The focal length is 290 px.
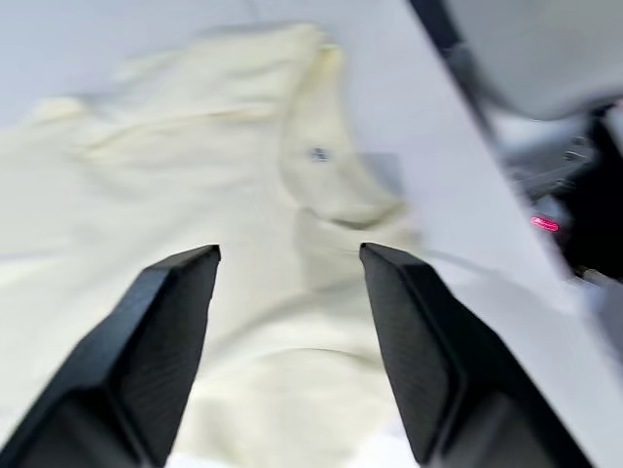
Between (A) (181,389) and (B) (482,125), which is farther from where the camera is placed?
(B) (482,125)

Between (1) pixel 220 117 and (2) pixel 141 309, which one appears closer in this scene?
(2) pixel 141 309

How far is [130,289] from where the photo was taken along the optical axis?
6.7 centimetres

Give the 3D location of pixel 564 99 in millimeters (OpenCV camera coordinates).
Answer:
(153, -89, 177)

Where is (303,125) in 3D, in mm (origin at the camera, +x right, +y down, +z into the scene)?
(-7, -105, 253)

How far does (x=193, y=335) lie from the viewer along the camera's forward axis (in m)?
0.08

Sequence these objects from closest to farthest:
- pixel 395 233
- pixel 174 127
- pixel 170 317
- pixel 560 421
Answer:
pixel 560 421 → pixel 170 317 → pixel 395 233 → pixel 174 127

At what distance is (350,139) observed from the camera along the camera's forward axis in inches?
9.48

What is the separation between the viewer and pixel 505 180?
0.695 feet

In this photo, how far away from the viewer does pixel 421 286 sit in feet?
0.22

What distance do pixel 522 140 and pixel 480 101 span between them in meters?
0.05

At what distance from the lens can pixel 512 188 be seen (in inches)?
8.22

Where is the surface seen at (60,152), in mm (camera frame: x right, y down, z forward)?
(-260, -99, 305)

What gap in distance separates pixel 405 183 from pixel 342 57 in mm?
135

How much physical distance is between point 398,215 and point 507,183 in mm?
79

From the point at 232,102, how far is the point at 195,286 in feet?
0.81

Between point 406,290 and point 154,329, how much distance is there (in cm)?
5.4

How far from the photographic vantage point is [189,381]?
0.08 metres

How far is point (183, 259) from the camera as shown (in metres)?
0.08

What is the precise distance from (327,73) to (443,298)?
0.26m

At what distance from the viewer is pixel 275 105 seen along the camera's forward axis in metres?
0.26

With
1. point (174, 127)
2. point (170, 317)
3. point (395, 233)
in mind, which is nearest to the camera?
point (170, 317)

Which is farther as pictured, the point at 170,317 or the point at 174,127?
the point at 174,127
